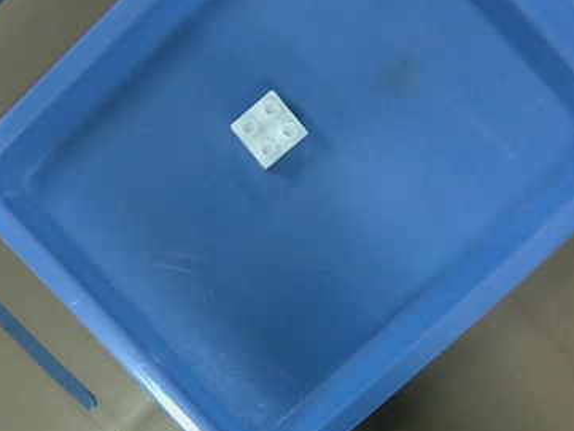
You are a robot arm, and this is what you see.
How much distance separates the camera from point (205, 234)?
Roughly 44.5 cm.

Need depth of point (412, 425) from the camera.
Roughly 45.4 cm.

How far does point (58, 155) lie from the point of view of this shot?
Roughly 43.9 cm.

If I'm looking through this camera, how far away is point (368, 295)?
Roughly 45.1 cm.

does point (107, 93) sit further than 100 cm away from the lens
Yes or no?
No.

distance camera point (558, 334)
Roughly 45.9 cm.

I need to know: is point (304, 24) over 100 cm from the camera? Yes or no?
No.

